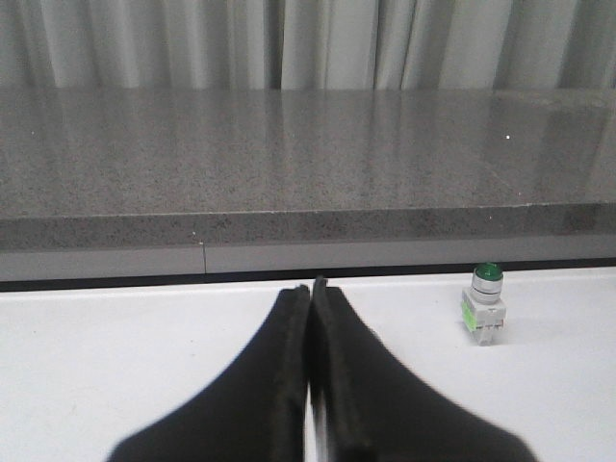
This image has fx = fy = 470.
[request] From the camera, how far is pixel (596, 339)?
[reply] About 472 mm
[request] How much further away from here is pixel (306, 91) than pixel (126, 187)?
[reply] About 463 mm
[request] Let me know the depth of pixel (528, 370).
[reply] About 440 mm
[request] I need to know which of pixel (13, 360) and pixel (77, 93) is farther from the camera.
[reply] Pixel (77, 93)
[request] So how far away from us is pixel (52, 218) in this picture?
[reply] About 507 mm
